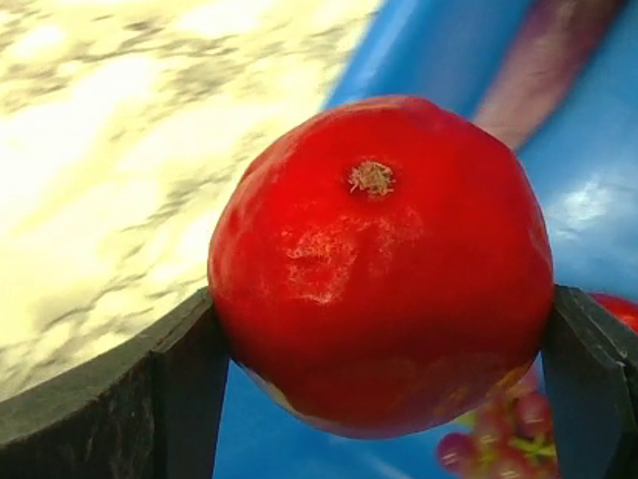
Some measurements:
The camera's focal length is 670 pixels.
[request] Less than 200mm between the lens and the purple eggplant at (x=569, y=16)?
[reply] no
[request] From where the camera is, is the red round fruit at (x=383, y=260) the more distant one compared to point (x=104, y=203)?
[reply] no
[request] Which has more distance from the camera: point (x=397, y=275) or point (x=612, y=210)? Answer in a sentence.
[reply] Point (x=612, y=210) is further away.
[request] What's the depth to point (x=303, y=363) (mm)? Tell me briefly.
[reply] 117mm from the camera.
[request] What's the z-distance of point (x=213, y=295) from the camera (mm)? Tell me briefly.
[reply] Maybe 132mm.
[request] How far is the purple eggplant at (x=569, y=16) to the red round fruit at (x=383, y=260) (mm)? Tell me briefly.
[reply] Somewhere around 235mm.
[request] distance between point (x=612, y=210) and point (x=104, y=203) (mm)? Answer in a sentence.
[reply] It's about 292mm.
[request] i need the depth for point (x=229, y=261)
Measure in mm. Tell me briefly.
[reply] Estimated at 124mm.
